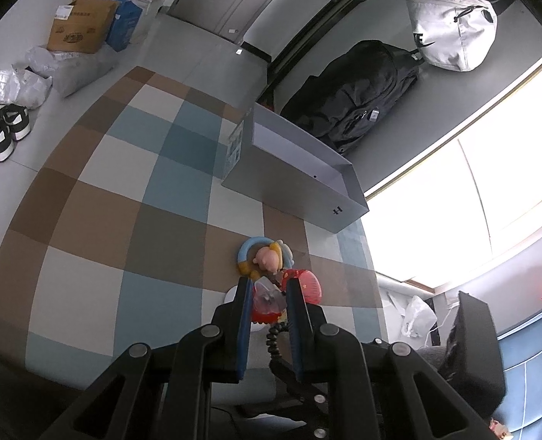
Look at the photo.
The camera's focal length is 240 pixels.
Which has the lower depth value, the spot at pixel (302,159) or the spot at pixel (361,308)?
It looks like the spot at pixel (361,308) is nearer.
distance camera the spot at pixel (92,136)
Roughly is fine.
The camera is 17 centimetres from the spot at pixel (92,136).
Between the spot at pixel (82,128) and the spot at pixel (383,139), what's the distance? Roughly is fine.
Around 61 centimetres, point to point.
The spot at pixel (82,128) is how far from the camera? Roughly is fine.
16 centimetres from the camera.
